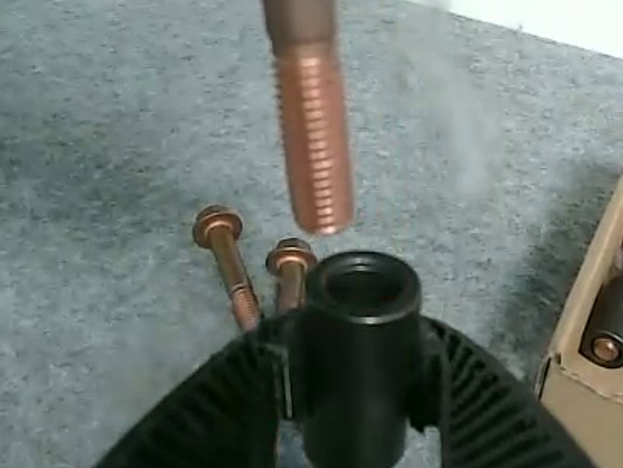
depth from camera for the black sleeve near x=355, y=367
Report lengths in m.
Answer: 0.110 metres, roughly.
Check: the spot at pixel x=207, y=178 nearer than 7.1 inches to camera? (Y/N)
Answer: N
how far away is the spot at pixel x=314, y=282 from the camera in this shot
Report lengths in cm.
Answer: It's 11.4 centimetres away.
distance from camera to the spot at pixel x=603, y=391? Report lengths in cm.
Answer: 18.5 centimetres, roughly.
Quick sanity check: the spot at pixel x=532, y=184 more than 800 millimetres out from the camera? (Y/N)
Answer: N
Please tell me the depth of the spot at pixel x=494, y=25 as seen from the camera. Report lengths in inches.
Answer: Approximately 18.5 inches.
